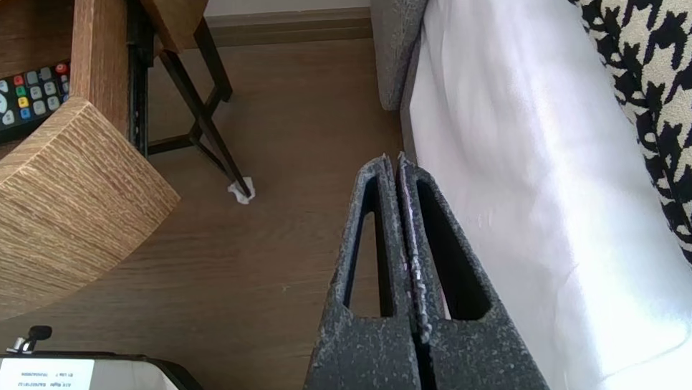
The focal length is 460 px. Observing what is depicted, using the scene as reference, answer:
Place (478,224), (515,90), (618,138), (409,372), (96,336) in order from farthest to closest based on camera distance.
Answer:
(96,336) > (478,224) > (515,90) > (618,138) > (409,372)

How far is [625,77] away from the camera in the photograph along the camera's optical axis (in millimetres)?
218

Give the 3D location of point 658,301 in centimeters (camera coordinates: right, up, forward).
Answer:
(15.4, -5.2, 22.4)

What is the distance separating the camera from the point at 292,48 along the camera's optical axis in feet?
3.428

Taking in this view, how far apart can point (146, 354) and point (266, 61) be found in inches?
25.45

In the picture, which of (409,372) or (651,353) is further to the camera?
(651,353)

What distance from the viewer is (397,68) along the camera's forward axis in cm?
67.9

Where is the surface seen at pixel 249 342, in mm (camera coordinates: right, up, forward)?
(-165, -248, 769)

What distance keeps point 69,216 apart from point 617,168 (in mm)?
299

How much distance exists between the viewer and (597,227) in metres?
0.244

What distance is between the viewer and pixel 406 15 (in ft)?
1.815

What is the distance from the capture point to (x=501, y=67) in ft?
1.004

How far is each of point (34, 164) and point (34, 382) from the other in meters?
0.408

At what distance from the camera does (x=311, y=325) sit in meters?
0.779

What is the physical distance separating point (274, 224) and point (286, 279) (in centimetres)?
10.9

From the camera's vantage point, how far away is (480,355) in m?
0.072

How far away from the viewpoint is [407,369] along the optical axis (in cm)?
7.0

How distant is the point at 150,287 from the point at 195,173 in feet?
0.749

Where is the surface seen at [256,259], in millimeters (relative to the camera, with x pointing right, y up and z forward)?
(-164, -116, 825)

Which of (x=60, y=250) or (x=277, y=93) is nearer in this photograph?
(x=60, y=250)

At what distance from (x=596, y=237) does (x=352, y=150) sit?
0.699 m

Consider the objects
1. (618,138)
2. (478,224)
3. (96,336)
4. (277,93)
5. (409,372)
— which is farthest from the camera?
(277,93)

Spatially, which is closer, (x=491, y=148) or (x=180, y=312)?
(x=491, y=148)
